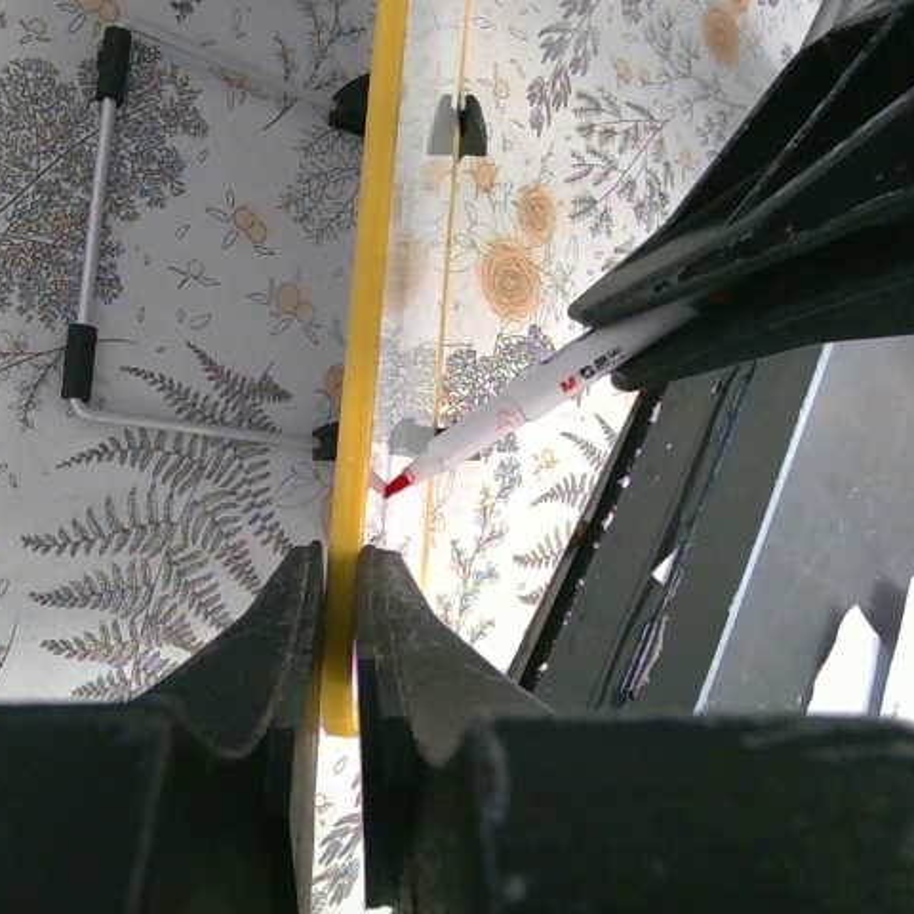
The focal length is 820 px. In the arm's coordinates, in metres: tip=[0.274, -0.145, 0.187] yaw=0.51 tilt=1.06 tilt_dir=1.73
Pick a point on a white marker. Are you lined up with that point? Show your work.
White marker: at (596, 353)
Going straight down, the gripper lands at: (101, 553)
Offset right in the picture ≈ 0.055 m
Offset up in the picture ≈ 0.045 m
Picture right, in the arm's axes = (cos(yaw), sin(yaw)) = (cos(0.51), sin(0.51)) = (0.873, 0.488)
Picture up, in the arm's axes = (-sin(yaw), cos(yaw)) = (-0.488, 0.873)
Move = offset right × picture right + offset up × picture up = 0.055 × (0.873, 0.488) + 0.045 × (-0.488, 0.873) = (0.026, 0.066) m
New position = tip + move = (0.274, -0.145) + (0.026, 0.066) = (0.300, -0.079) m
Distance to move = √(0.026² + 0.066²) = 0.071 m
Lined up (within 0.02 m)? 0.071 ≥ 0.02, so no
